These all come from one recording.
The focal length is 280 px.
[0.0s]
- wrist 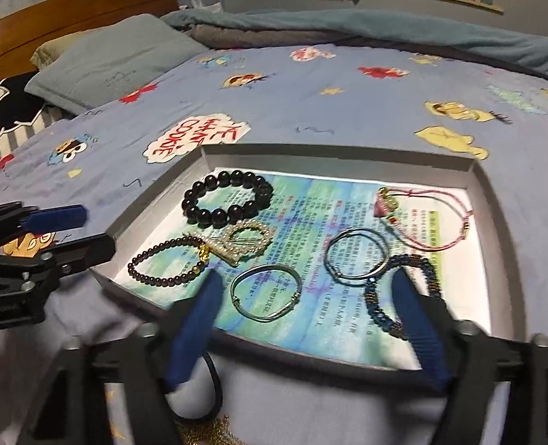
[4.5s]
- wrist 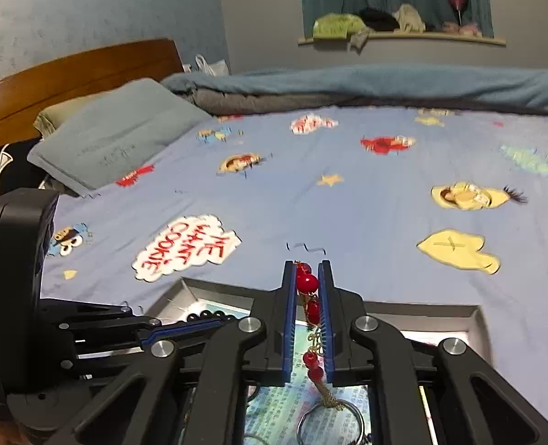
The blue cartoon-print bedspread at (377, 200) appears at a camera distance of 40 cm.
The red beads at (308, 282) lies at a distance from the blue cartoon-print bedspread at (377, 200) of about 31 cm.
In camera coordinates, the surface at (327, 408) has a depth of 17 cm.
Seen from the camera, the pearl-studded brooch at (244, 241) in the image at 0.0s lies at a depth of 22 cm.
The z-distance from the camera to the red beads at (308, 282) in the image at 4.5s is 12 cm.
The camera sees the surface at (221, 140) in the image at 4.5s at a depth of 82 cm.
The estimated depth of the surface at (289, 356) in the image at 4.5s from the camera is 7 cm.
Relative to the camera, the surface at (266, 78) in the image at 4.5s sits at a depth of 107 cm.
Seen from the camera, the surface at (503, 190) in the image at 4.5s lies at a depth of 33 cm.
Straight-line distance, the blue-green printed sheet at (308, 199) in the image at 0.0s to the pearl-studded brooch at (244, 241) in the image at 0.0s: 7 cm.
